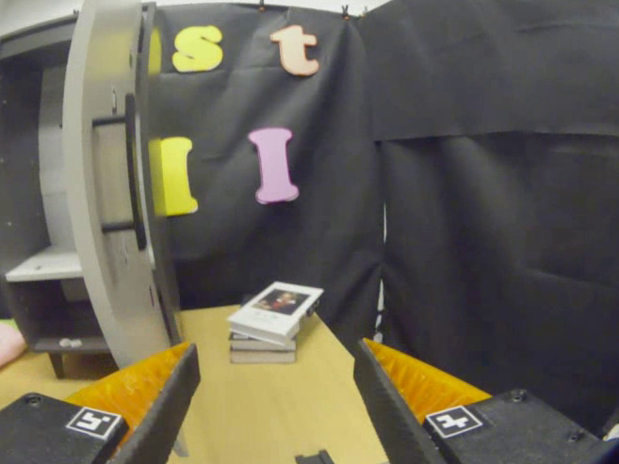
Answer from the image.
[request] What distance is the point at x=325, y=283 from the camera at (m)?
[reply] Roughly 1.105 metres.
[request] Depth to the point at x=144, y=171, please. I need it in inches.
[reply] Roughly 18.0 inches.
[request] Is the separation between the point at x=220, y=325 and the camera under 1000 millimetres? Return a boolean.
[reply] True
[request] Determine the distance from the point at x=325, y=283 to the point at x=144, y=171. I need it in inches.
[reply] Roughly 31.8 inches.
